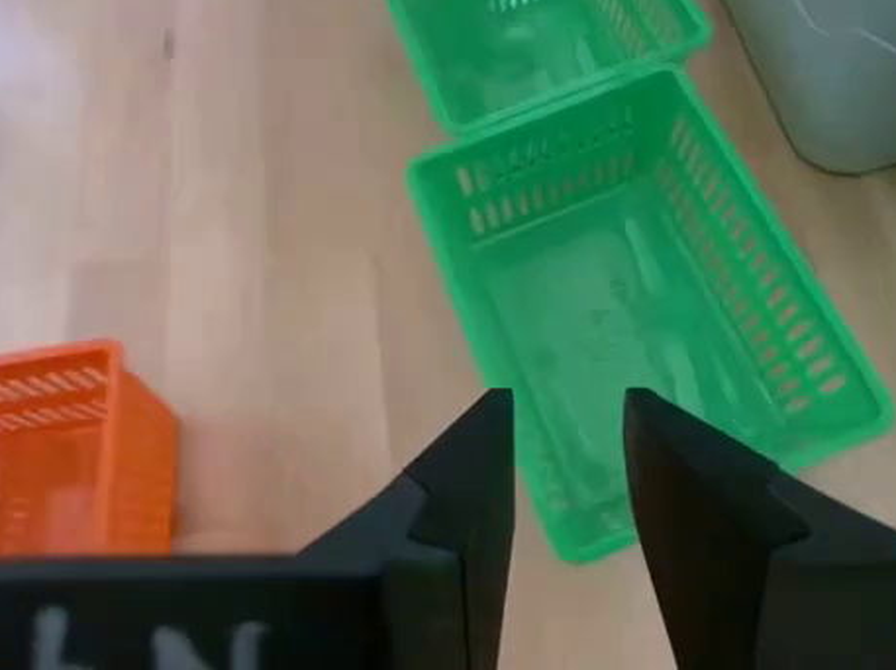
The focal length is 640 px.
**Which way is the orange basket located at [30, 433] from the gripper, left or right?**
Left, as far as I can tell.

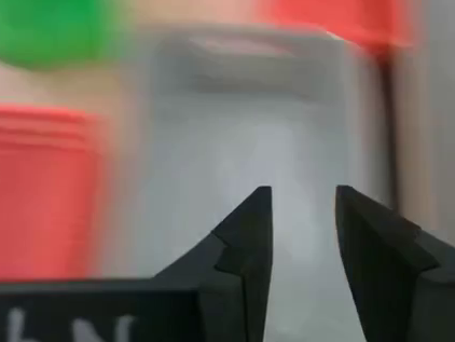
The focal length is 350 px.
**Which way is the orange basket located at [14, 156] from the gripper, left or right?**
Left, as far as I can tell.

